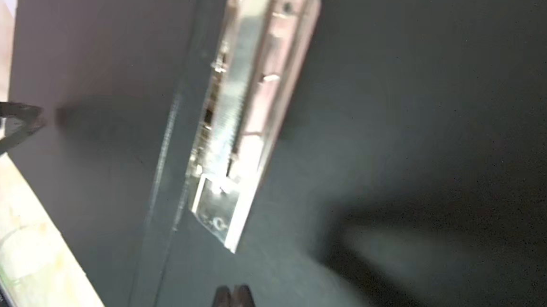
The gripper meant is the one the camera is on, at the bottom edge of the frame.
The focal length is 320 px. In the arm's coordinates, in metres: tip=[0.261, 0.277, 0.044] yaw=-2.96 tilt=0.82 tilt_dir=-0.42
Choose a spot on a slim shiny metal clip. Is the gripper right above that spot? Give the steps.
Slim shiny metal clip: at (248, 131)
Going straight down, the gripper lands at: (280, 267)
Offset right in the picture ≈ -0.013 m
Offset up in the picture ≈ 0.046 m
Picture right, in the arm's axes = (cos(yaw), sin(yaw)) = (cos(-2.96), sin(-2.96)) = (-0.984, -0.181)
Picture up, in the arm's axes = (-sin(yaw), cos(yaw)) = (0.181, -0.984)
Move = offset right × picture right + offset up × picture up = -0.013 × (-0.984, -0.181) + 0.046 × (0.181, -0.984) = (0.021, -0.043) m
Goal = tip + move = (0.261, 0.277) + (0.021, -0.043) = (0.282, 0.234) m
Length of the move = √(0.021² + (-0.043)²) = 0.048 m
Lined up (within 0.02 m)? 0.048 ≥ 0.02, so no
